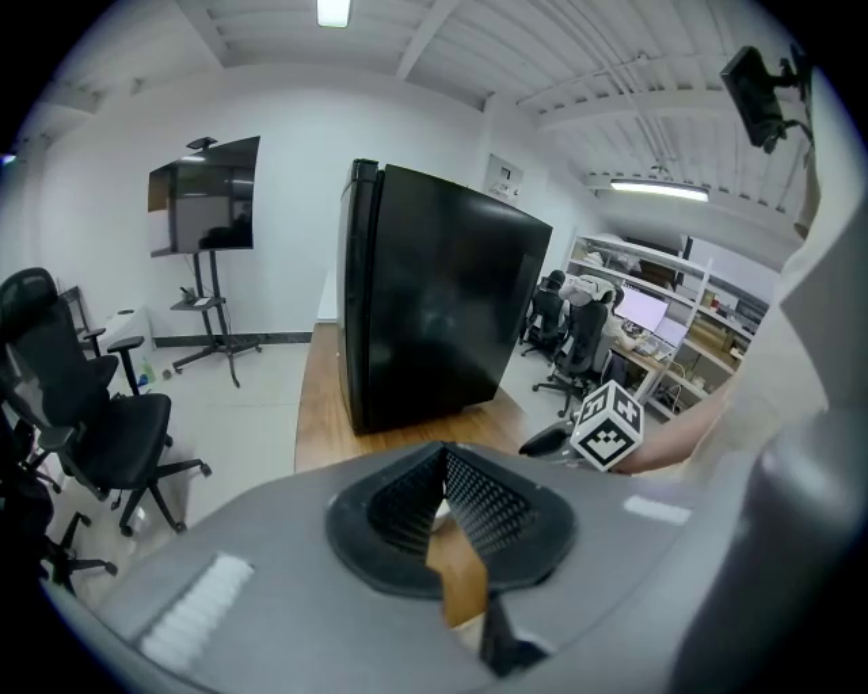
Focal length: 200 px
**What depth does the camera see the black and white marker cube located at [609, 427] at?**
Its depth is about 18.1cm.

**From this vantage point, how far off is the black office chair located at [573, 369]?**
I'd say 156.1cm.

